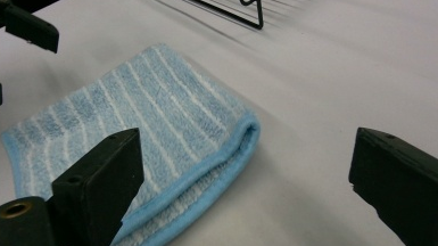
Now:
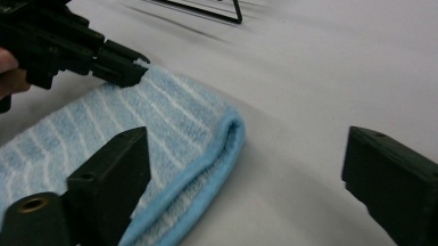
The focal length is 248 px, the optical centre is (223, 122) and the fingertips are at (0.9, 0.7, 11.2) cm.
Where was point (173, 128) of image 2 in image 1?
[191, 122]
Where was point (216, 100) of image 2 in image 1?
[236, 102]
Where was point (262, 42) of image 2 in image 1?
[280, 50]
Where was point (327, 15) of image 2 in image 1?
[344, 32]
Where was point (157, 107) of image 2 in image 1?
[177, 100]
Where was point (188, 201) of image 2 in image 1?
[199, 191]
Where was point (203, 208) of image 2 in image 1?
[212, 200]
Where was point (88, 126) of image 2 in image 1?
[106, 110]
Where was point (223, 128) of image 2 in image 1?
[240, 129]
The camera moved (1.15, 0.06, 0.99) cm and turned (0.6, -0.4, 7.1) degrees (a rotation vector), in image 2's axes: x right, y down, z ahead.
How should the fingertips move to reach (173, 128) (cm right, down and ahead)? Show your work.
In image 1: (191, 122)
Lens distortion: small
With the camera's turn undone = (191, 122) rotated by (-0.6, 0.4, -7.1) degrees = (193, 128)
Disparity in x = 193 − 173 = 20 px
Pixels from centre = 193 − 223 = -30 px
Depth = (focal length × move right − pixels from centre × move ahead) ÷ disparity = (248 × 1.15 − (-30) × 0.99) ÷ 20 = (285.2 − (-29.7)) ÷ 20 = 314.9 ÷ 20 = 15.7 cm
Right of the camera = (x − centre x) × depth ÷ focal length = (173 − 223) × 15.7 ÷ 248 = -3.2 cm
Down from the camera = (y − centre y) × depth ÷ focal length = (128 − 122) × 15.7 ÷ 248 = 0.4 cm
From the fingertips = (right, down, depth) − fingertips = (-3.2, 0.4, 15.7) − (0.9, 0.7, 11.2) = (-4.1, -0.3, 4.5) cm
Between the fingers? no
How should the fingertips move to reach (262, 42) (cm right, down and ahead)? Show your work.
In image 1: (280, 50)
Lens distortion: small, but the shift is too small to rely on once the turn is undone
Estimated depth ≈ 21.6 cm
Right of the camera = (x − centre x) × depth ÷ focal length = (262 − 223) × 21.6 ÷ 248 = 3.4 cm
Down from the camera = (y − centre y) × depth ÷ focal length = (42 − 122) × 21.6 ÷ 248 = -7.0 cm
From the fingertips = (right, down, depth) − fingertips = (3.4, -7.0, 21.6) − (0.9, 0.7, 11.2) = (2.5, -7.7, 10.4) cm
Between the fingers? no
